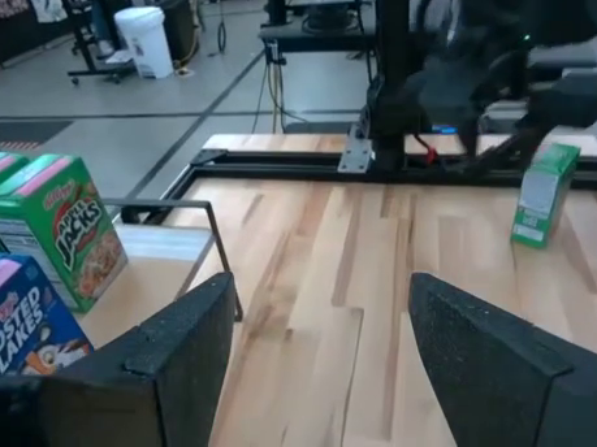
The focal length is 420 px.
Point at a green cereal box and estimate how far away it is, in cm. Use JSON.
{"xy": [44, 212], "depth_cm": 32.0}
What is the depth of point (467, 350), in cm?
7.9
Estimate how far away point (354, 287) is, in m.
0.547
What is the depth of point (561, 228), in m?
0.583
